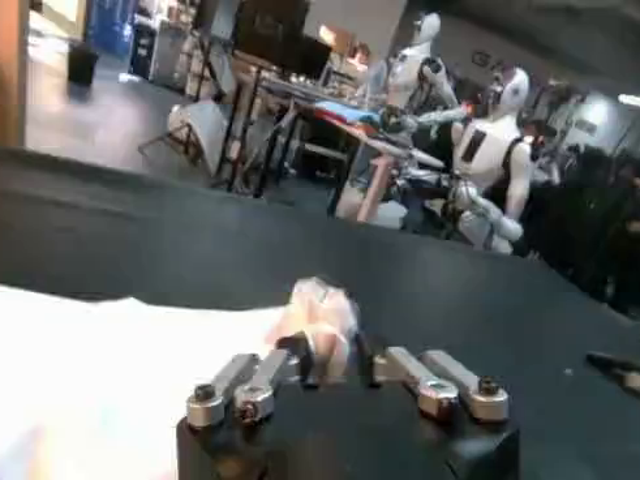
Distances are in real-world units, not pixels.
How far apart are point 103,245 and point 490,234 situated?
200.2 centimetres

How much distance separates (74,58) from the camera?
460.3 cm

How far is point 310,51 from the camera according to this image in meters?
4.339

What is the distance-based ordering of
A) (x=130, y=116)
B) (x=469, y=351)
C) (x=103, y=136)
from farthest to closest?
(x=130, y=116) > (x=103, y=136) > (x=469, y=351)

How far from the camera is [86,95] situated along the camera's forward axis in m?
4.270

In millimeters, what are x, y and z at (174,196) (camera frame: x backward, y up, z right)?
(-547, 56, -187)

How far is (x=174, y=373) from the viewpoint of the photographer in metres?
0.278

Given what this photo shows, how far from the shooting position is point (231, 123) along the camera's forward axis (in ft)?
11.299

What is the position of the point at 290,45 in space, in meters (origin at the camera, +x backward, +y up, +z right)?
(-2.195, 0.996, -0.155)

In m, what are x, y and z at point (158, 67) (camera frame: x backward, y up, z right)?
(-6.293, 2.550, -2.390)

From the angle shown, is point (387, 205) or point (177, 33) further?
point (177, 33)

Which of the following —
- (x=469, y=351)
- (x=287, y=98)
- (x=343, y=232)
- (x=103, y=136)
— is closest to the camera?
(x=469, y=351)

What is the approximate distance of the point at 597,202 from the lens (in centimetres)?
230.7

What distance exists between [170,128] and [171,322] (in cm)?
376.2

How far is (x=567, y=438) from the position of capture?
379mm

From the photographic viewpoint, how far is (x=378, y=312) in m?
0.462

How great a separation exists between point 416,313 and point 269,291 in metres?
0.177

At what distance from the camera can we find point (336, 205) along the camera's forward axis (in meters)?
2.787

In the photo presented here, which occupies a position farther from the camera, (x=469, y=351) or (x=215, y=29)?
(x=215, y=29)

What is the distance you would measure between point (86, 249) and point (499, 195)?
216.7 cm

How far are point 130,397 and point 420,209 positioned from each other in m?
3.627

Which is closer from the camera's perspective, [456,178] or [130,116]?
[456,178]

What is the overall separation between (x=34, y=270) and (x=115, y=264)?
0.061 m
